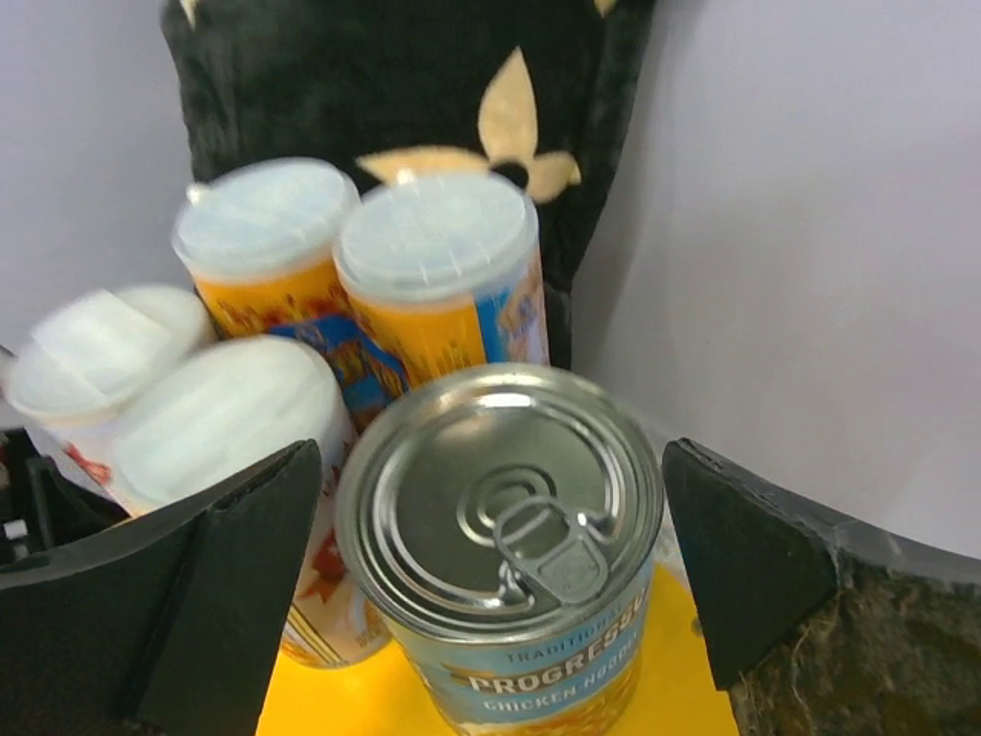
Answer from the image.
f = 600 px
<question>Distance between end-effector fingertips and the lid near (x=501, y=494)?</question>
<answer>0.016 meters</answer>
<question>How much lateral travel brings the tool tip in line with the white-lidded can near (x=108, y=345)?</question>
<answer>Left: 0.130 meters</answer>
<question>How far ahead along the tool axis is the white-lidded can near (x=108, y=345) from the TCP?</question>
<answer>0.054 meters</answer>
